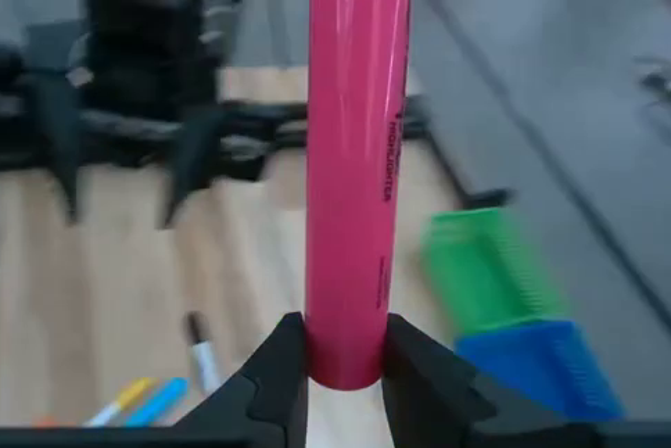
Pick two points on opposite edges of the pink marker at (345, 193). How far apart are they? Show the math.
True size ≈ 1.6 cm
Edges: (308, 193), (395, 195)
Apparent size = √((395 - 308)² + (195 - 193)²) = 87 px
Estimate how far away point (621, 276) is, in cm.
184.5
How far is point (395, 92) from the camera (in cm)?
7.9
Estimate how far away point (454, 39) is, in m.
2.61
